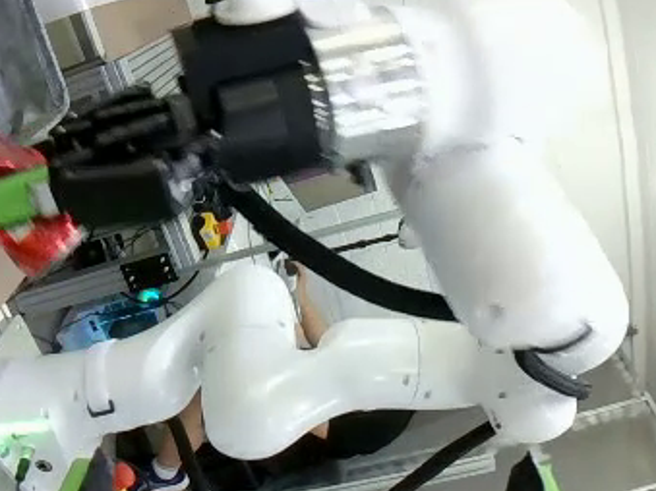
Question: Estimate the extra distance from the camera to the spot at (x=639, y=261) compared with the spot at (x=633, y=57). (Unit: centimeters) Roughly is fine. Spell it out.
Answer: Fifty-five centimetres

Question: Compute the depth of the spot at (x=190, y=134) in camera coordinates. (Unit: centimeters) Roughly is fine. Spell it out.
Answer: Thirty-four centimetres

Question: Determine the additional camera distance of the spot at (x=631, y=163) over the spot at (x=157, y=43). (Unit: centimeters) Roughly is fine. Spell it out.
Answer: One hundred twenty-eight centimetres

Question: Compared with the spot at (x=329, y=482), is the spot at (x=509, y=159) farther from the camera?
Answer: Nope

